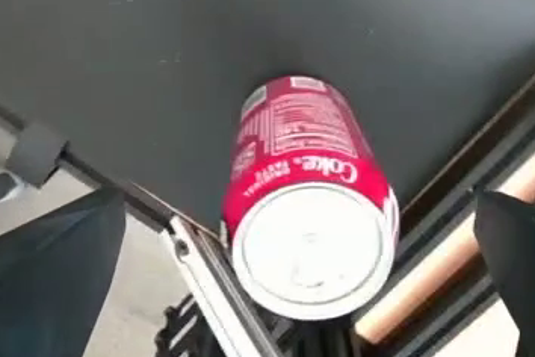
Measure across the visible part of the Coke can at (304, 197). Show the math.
Real size: about 6.2 cm
Endpoints: (229, 184), (398, 215)
Size in pixels = sqrt((398 - 229)^2 + (215 - 184)^2) = 172 px
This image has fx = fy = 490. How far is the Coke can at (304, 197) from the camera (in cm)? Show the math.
Depth = focal length * real size / size in pixels = 490 * 6.2 / 172 = 17.7 cm
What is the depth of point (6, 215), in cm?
128.9
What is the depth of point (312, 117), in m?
0.202
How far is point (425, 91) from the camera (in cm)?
27.4
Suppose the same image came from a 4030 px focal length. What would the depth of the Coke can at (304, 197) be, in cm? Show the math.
Depth = focal length * real size / size in pixels = 4030 * 6.2 / 172 = 145.3 cm
